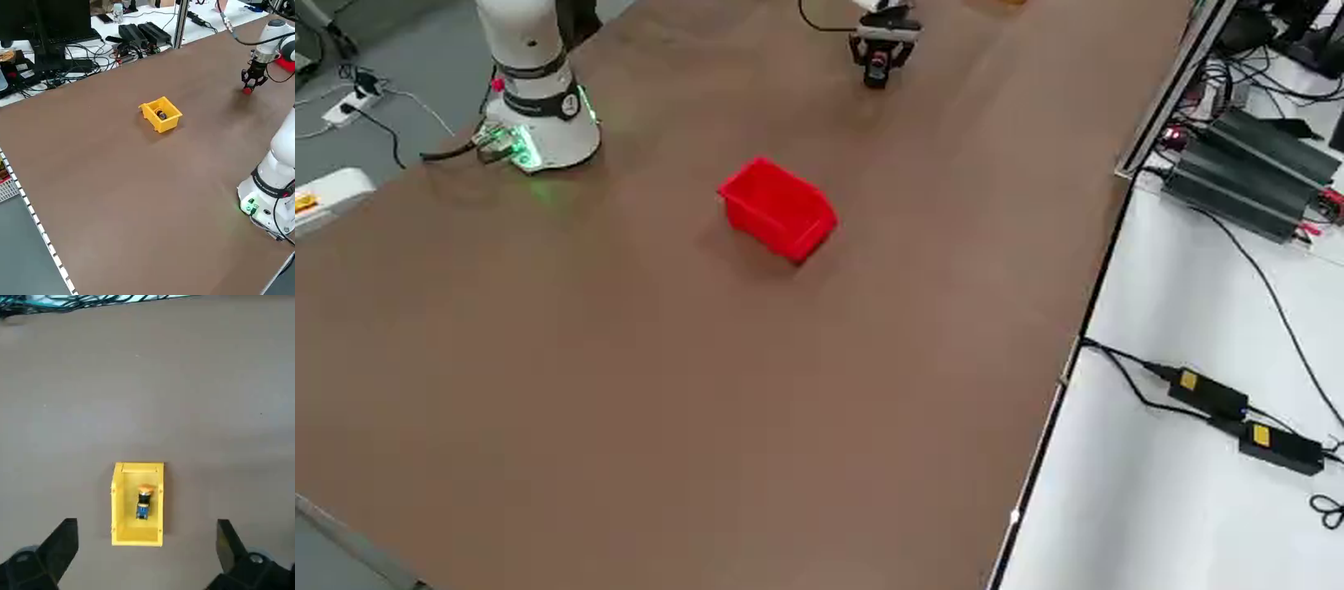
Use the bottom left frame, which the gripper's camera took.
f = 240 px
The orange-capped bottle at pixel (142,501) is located 0.420 meters from the end effector's fingertips.
